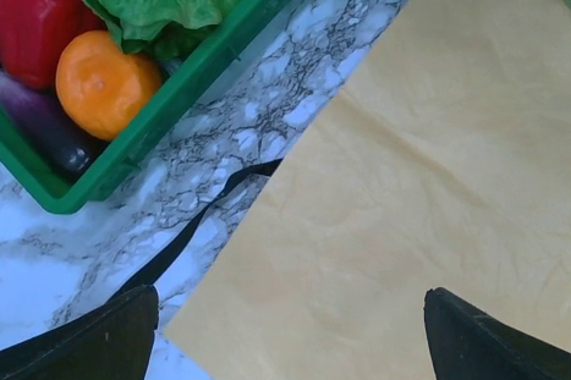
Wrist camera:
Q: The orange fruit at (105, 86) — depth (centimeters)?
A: around 35.9 centimeters
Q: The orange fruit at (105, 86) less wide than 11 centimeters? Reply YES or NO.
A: YES
